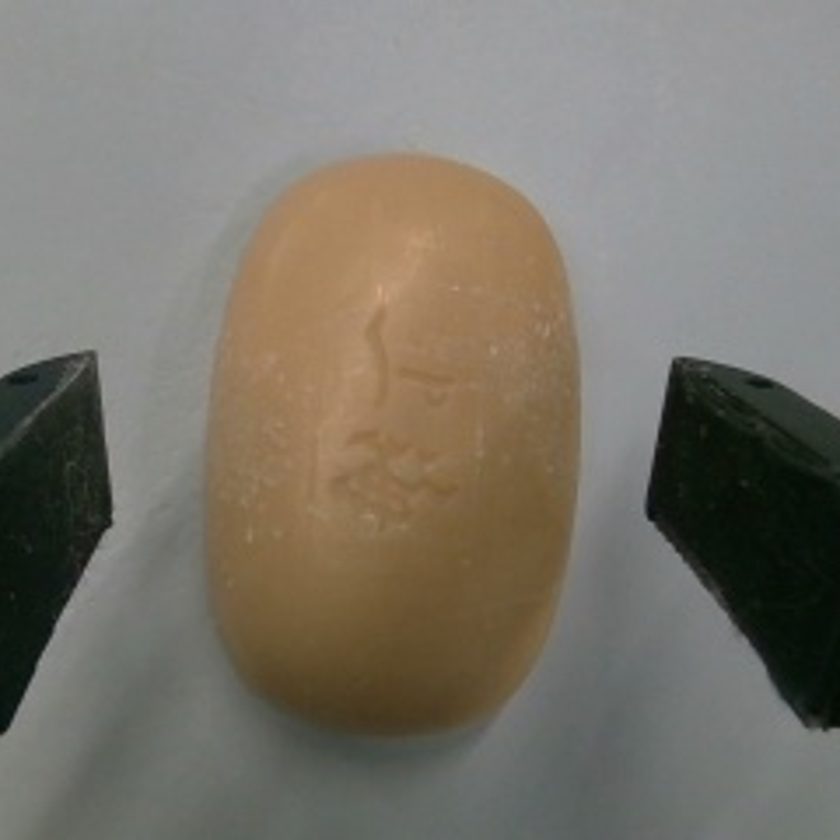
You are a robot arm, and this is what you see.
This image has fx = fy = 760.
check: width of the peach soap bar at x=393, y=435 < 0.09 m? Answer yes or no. yes
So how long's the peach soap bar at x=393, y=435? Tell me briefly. Looks like 0.091 m.
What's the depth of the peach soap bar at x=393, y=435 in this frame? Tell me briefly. 0.111 m from the camera.
